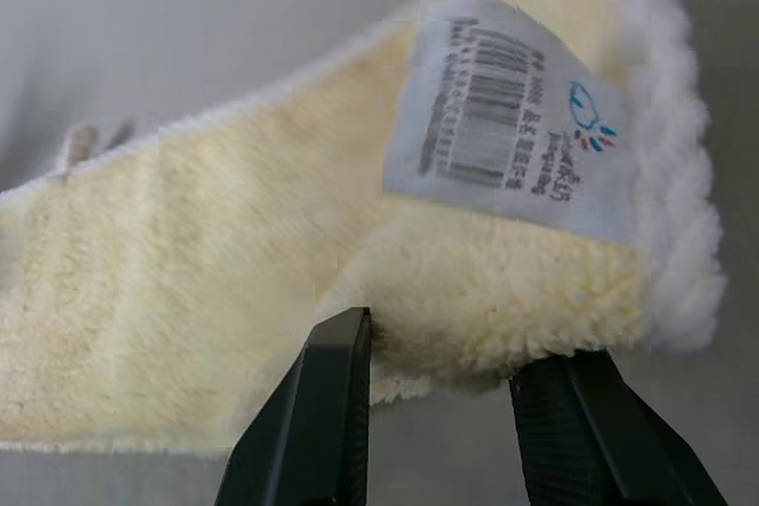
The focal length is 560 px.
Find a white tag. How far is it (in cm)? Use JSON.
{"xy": [514, 122], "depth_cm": 8.3}
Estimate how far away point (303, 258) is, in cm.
13.4
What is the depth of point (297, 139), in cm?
15.0
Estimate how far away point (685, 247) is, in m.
0.075
